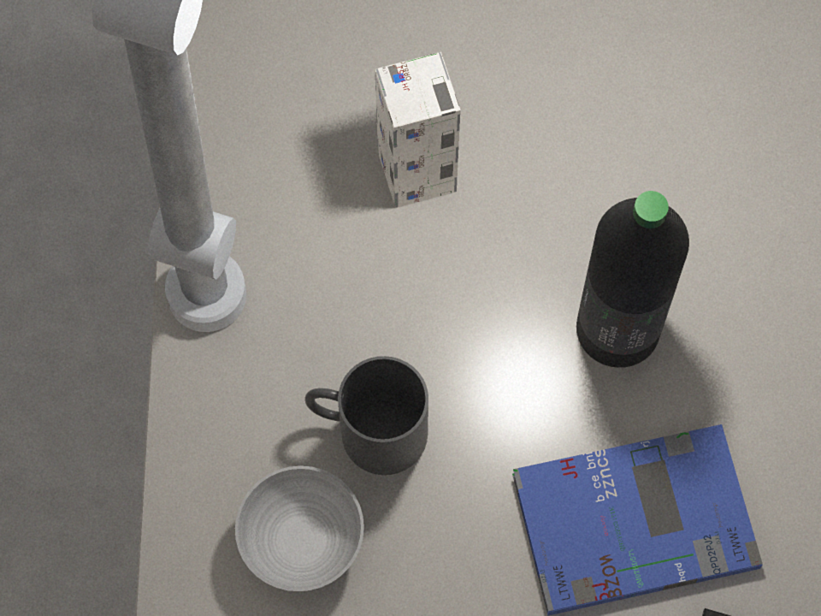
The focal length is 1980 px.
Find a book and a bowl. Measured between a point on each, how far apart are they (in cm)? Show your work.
Book: pixel (635, 519), depth: about 197.2 cm
Bowl: pixel (299, 528), depth: about 198.3 cm
Offset across the image: about 33.6 cm
Depth offset = 198.3 - 197.2 = 1.1 cm
Total distance = sqrt(offset across the image^2 + depth offset^2) = sqrt(33.6^2 + 1.1^2) = 33.6 cm
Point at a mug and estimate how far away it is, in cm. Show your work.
Position in the image: (379, 413)
Opposite edges: (343, 443), (422, 377)
Apparent span = sqrt((422 - 343)^2 + (443 - 377)^2) = 103 px
Physical span: about 10.5 cm
Depth = focal length * physical span / apparent span = 1980 * 10.5 / 103 = 201.8 cm
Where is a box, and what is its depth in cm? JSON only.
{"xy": [417, 128], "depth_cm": 195.1}
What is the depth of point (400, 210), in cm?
211.3
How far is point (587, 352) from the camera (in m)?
2.052
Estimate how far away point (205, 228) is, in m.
1.877
